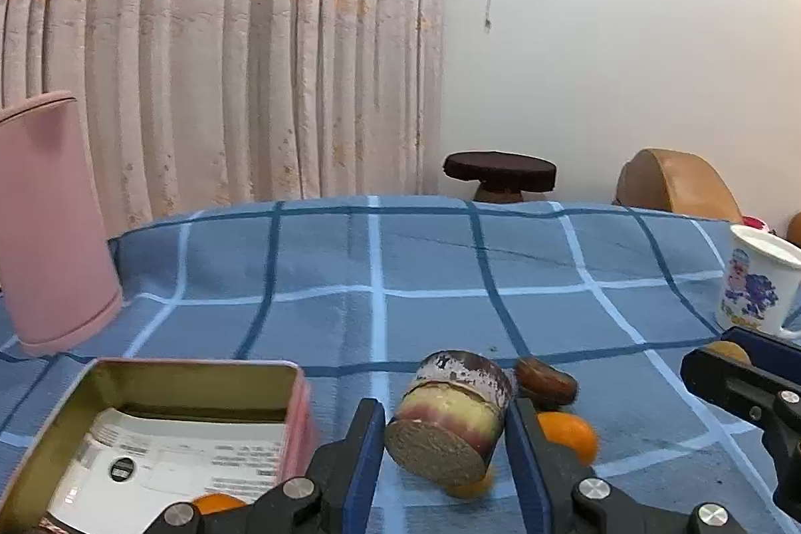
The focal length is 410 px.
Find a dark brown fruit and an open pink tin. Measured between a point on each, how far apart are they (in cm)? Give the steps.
Dark brown fruit: pixel (546, 380), depth ≈ 23.1 cm
Open pink tin: pixel (298, 413), depth ≈ 17.7 cm
Gap across the image ≈ 12.7 cm
Depth gap = 23.1 − 17.7 = 5.4 cm
Straight-line distance = √(gap across the image² + depth gap²) = √(12.7² + 5.4²) = 13.8 cm
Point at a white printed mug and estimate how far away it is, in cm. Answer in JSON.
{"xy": [767, 290], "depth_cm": 28.6}
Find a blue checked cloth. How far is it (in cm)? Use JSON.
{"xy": [438, 273], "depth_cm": 38.5}
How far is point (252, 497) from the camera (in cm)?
17.3
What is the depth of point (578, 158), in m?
2.369
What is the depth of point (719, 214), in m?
1.103
